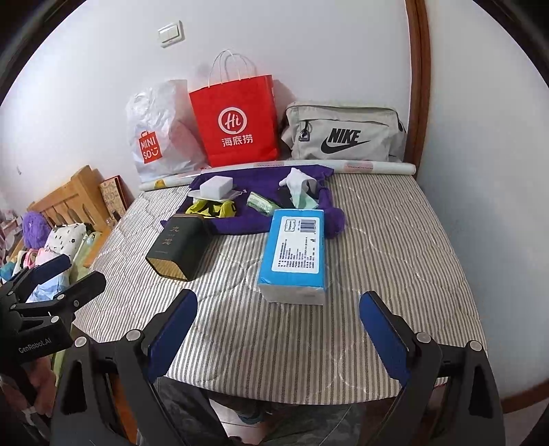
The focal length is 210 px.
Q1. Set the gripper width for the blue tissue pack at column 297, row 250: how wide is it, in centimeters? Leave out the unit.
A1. 8.9

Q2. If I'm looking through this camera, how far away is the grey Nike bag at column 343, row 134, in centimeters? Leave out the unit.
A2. 51.3

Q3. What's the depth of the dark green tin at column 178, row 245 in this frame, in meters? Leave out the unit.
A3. 0.337

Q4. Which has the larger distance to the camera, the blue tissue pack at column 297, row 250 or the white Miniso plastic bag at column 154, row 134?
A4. white Miniso plastic bag

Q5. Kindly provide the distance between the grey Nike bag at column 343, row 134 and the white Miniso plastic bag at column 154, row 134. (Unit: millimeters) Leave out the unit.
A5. 550

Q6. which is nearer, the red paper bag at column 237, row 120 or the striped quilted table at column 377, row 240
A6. striped quilted table

